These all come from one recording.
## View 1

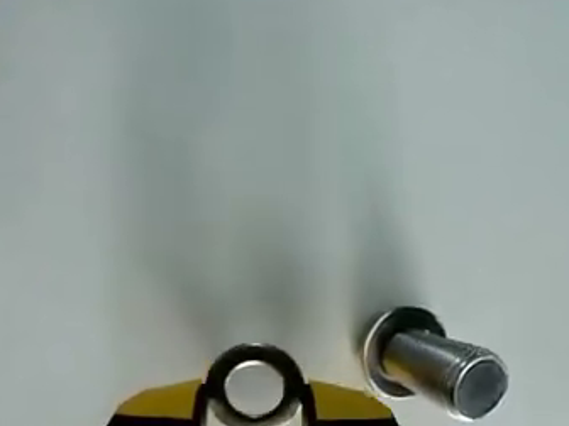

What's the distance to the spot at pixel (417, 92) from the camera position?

around 16.0 cm

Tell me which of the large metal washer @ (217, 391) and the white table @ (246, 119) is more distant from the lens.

the white table

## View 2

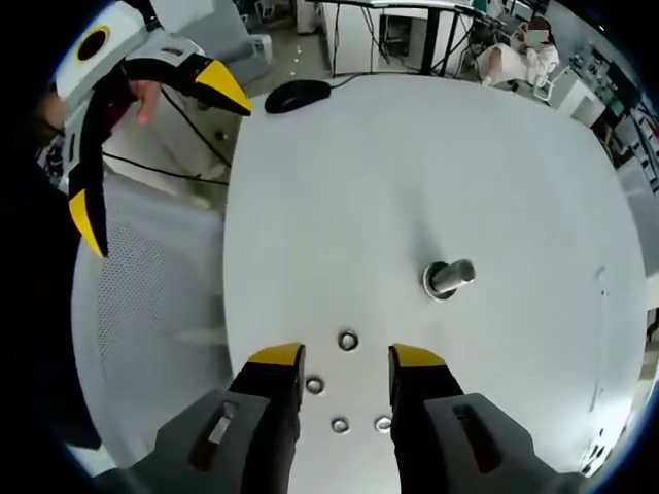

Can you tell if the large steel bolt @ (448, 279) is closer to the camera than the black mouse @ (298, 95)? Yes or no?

yes

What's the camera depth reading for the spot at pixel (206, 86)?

around 9.0 cm

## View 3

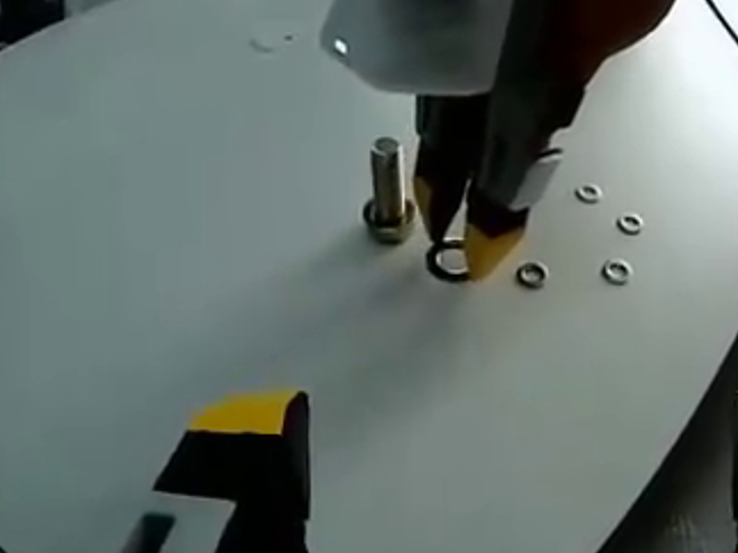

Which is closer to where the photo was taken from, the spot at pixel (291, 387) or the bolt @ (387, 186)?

the spot at pixel (291, 387)

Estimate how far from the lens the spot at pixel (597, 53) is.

around 16.8 cm

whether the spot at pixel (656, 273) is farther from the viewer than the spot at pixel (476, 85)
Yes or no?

yes

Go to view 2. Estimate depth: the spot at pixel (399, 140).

around 25.1 cm

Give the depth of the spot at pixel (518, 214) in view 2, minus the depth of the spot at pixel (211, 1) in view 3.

-53.3 cm

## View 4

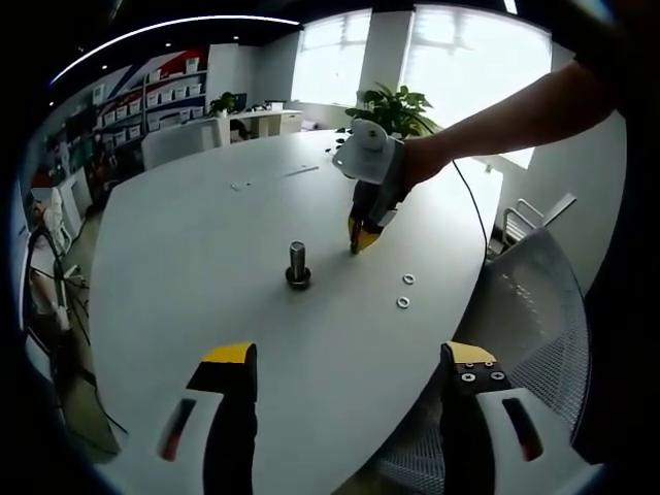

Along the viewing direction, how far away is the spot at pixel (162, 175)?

around 60.2 cm

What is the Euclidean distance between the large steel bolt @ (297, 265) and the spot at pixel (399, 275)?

around 16.3 cm

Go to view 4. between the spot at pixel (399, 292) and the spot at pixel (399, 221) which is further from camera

the spot at pixel (399, 221)

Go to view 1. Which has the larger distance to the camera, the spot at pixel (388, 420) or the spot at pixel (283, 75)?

the spot at pixel (283, 75)

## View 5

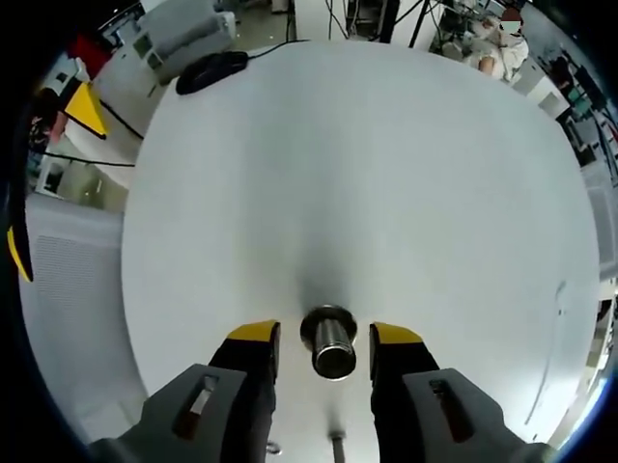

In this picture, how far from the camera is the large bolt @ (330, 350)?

around 7.6 cm

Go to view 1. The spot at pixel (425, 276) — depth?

around 14.3 cm

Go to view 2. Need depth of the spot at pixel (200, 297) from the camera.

around 21.5 cm

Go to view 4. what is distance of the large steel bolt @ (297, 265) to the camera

around 27.7 cm

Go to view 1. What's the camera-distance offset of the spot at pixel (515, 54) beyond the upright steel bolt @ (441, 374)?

around 9.5 cm

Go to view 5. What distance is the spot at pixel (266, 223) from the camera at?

around 15.4 cm

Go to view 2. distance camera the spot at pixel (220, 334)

around 20.6 cm

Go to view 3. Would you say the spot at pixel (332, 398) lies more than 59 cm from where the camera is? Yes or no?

no

